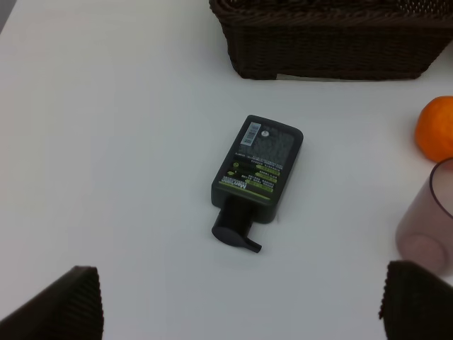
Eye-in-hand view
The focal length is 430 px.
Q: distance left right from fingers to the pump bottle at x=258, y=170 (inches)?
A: That's 1.0 in to the right.
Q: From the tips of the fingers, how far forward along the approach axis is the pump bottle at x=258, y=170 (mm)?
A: 280 mm forward.
